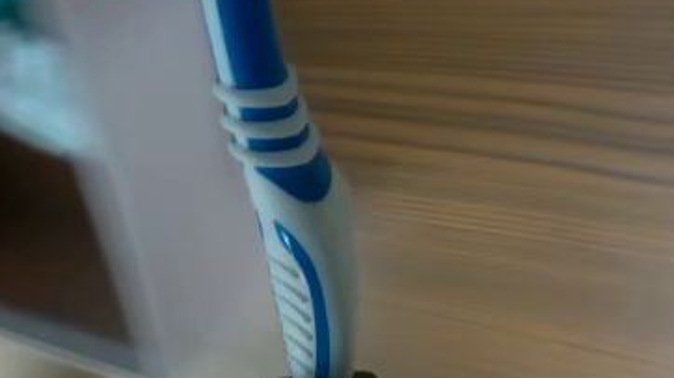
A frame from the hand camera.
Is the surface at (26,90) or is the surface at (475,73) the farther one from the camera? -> The surface at (26,90).
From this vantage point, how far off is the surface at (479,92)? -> ~8.0 inches.
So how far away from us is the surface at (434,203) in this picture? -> ~9.0 inches.
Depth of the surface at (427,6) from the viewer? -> ~7.7 inches.
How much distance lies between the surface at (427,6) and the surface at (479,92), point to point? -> ~1.3 inches.
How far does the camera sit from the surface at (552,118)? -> ~7.7 inches.
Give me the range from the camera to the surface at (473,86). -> ~8.0 inches.
